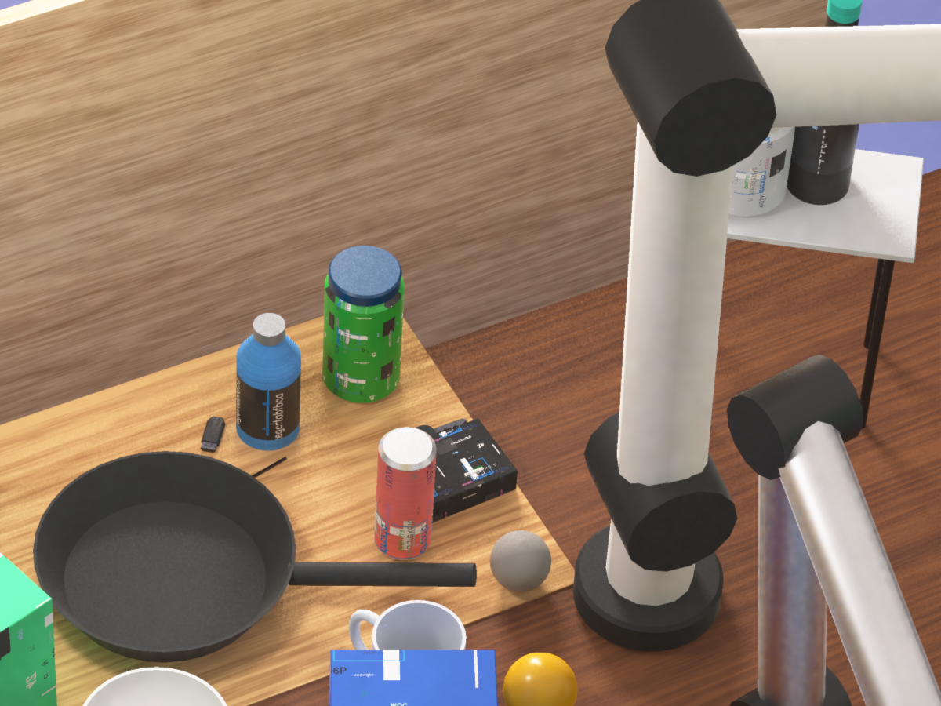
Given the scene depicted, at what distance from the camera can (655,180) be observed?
3276 millimetres

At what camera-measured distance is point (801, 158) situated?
3.70 metres

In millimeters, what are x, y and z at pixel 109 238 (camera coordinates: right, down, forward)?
(-365, -115, 4056)

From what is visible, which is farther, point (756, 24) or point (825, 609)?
point (756, 24)

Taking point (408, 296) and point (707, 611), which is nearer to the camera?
point (707, 611)

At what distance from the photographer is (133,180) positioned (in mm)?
4013

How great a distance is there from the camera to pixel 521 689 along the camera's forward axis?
3.57m

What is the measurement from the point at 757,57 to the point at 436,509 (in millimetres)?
705

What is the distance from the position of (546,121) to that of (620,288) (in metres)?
0.33

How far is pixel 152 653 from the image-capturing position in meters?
3.60

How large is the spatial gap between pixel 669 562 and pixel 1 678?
0.60 meters

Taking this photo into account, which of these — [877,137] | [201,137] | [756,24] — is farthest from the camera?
[877,137]

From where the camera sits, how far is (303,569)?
3664 mm

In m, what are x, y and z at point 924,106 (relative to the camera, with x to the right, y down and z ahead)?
(0.377, -0.205, 3.334)

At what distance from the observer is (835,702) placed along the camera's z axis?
348.3cm

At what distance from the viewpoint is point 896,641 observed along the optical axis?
314.9 cm

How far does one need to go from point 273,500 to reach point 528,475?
25.8 cm
